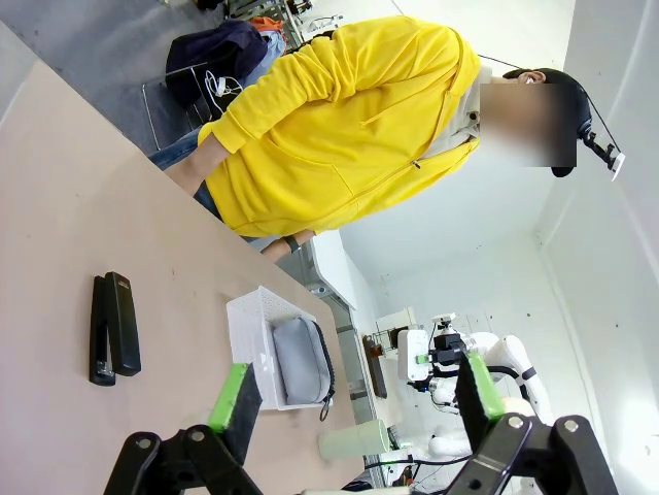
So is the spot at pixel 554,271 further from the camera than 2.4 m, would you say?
Yes.
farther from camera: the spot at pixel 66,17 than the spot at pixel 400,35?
Yes.
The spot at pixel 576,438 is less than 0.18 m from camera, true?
Yes.
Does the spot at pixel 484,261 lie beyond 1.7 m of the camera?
Yes.
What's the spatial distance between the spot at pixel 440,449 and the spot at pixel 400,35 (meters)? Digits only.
1.90
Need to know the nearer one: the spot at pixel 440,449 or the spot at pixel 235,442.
spot at pixel 235,442
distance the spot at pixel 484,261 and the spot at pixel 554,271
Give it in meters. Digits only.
0.73
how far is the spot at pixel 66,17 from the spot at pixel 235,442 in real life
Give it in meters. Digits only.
2.09
